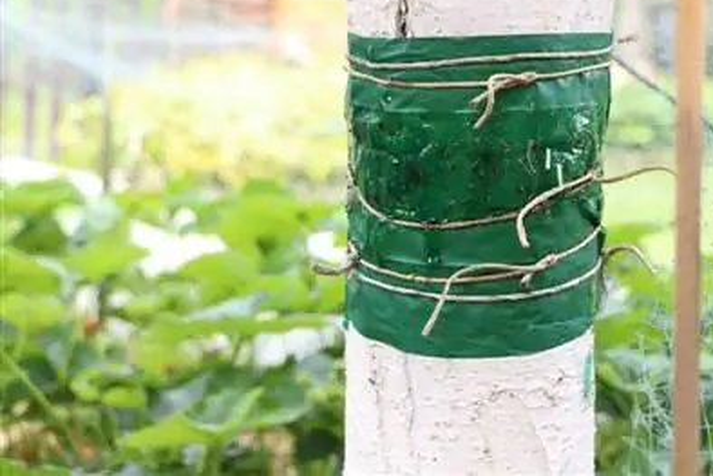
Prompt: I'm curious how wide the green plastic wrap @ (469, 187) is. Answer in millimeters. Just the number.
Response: 187

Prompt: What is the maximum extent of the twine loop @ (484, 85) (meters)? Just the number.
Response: 0.147

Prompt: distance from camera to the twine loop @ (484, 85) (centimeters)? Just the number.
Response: 123.9

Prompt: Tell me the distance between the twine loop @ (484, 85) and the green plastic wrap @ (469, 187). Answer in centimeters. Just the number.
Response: 6.0

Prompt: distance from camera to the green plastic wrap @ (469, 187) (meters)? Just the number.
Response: 1.251

